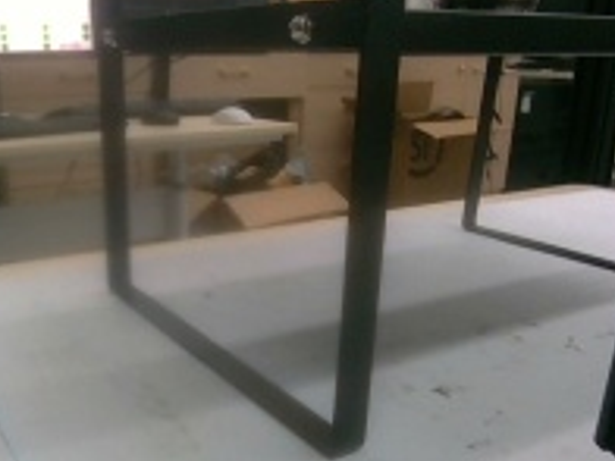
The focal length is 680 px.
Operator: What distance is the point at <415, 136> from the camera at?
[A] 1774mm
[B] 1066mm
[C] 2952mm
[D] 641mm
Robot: [C] 2952mm
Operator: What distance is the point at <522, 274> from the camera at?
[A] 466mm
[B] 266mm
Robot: [A] 466mm
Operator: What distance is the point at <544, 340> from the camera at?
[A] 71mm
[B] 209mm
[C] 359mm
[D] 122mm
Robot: [C] 359mm
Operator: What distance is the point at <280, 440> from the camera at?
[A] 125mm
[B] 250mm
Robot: [B] 250mm
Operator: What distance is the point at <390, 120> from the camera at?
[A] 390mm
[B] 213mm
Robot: [B] 213mm
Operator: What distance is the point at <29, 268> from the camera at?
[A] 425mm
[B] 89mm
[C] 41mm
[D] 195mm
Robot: [A] 425mm
